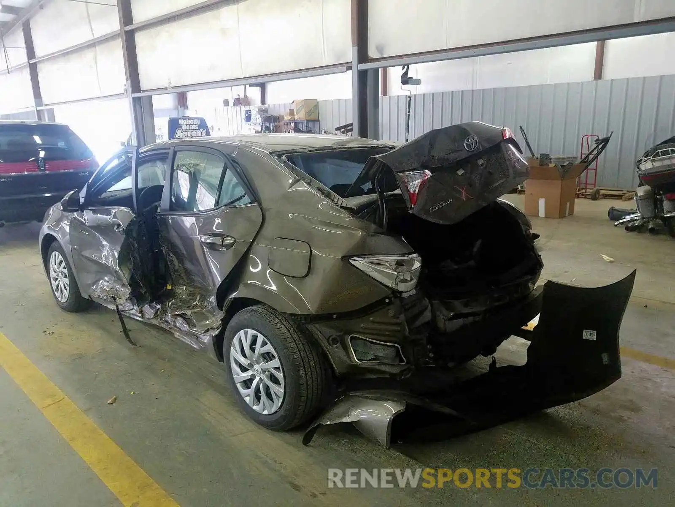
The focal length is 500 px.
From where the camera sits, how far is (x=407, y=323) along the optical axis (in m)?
2.25

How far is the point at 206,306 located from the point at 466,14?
4578 mm

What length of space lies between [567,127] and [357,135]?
285 inches

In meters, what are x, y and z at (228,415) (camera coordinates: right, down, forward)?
(-0.60, 0.89, 2.78)

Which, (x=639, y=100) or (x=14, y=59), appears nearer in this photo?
(x=639, y=100)

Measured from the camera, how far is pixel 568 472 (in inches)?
89.5

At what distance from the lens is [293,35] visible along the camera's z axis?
7566mm

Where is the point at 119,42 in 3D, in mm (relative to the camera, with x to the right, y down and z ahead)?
(-4941, -4779, 11367)

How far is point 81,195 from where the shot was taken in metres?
3.95

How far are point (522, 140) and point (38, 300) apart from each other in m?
11.2

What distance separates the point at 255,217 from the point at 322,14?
18.3 feet

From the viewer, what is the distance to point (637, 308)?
14.1 ft

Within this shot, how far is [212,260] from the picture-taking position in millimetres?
2750

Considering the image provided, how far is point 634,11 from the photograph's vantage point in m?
4.48

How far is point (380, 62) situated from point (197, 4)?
15.1 feet

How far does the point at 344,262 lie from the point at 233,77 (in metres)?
7.58

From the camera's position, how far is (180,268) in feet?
10.2

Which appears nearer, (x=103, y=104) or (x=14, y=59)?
(x=14, y=59)

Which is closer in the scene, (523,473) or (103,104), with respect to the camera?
(523,473)

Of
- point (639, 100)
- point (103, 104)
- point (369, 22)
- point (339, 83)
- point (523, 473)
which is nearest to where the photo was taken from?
point (523, 473)

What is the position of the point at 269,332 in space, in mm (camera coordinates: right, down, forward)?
(-328, 379, 2412)

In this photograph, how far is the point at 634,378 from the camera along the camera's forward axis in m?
3.11

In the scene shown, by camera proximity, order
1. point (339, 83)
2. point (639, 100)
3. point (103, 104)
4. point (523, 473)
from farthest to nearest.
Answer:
point (103, 104) > point (339, 83) > point (639, 100) > point (523, 473)
